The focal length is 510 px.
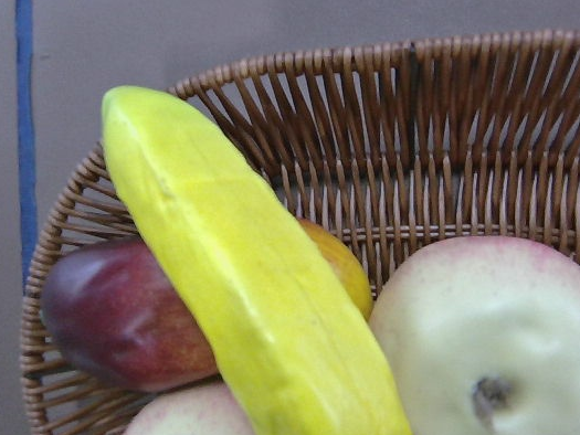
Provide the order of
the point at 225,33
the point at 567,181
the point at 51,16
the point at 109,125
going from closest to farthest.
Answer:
the point at 109,125
the point at 567,181
the point at 225,33
the point at 51,16

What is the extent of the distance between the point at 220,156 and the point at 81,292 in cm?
8.2

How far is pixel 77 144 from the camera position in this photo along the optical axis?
25.4 cm

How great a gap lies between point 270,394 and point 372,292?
105 millimetres

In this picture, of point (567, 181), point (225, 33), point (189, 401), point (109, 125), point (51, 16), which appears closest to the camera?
point (109, 125)

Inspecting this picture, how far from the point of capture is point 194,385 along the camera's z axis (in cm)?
18.1

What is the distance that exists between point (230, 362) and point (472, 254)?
78 mm

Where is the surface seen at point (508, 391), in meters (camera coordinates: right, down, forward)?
(0.060, 0.048, 0.138)

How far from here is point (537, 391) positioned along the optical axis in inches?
5.37

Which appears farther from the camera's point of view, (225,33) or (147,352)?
(225,33)

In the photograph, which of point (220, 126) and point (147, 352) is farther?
point (220, 126)

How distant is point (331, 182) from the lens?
0.713 feet

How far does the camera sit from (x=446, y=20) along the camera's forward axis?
0.214 m

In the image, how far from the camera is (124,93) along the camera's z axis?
142 mm

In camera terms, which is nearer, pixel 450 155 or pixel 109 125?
pixel 109 125

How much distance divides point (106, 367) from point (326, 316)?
0.332ft

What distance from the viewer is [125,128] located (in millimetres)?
134

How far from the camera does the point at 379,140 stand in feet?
0.675

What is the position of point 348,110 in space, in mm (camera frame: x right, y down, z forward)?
(22, -41, 195)

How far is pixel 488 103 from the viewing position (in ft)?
0.605

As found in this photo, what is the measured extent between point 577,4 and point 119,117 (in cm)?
18.3

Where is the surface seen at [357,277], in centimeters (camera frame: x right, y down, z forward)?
(2.4, 2.1, 17.8)
